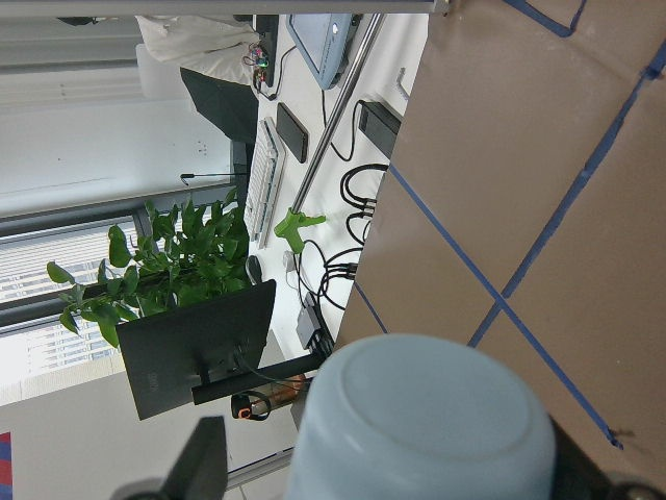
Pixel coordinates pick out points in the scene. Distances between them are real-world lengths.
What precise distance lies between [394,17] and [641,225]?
470 mm

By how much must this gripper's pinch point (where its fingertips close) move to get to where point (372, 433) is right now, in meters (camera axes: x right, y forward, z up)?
(-0.004, -0.060, 0.020)

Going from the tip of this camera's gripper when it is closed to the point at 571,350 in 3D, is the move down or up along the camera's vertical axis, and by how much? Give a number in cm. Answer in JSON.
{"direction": "down", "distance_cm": 3.3}

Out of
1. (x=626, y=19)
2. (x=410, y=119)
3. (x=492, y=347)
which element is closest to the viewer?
(x=626, y=19)

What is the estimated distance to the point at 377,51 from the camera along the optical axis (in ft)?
2.42

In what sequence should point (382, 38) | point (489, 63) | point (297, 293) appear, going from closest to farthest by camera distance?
point (489, 63), point (382, 38), point (297, 293)

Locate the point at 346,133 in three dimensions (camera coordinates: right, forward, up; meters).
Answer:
(0.019, 0.872, 0.209)

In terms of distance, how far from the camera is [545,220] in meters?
0.43

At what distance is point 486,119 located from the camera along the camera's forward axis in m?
0.47

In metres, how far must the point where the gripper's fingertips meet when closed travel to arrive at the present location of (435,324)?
0.48

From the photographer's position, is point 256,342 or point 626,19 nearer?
point 626,19

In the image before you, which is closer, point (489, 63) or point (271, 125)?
point (489, 63)

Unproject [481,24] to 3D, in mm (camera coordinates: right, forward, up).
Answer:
(136, 451, 211)

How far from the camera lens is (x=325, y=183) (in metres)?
1.00

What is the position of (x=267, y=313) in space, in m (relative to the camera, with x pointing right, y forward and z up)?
(-0.148, 1.068, -0.139)

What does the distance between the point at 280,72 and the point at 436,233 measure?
68.5cm

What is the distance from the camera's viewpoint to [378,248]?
0.72m

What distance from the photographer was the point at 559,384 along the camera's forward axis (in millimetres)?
460

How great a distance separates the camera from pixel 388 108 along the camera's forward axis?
74.1cm

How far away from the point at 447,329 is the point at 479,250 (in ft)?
0.42

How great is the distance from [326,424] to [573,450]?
2.59 inches

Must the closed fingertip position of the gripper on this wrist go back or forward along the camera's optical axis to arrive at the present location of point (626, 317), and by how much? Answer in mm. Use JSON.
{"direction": "forward", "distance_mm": 223}

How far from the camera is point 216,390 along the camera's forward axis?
1095 mm

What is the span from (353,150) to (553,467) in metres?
0.79

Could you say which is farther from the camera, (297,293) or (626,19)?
(297,293)

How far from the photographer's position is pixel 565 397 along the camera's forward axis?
45.6 cm

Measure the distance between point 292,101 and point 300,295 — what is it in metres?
0.49
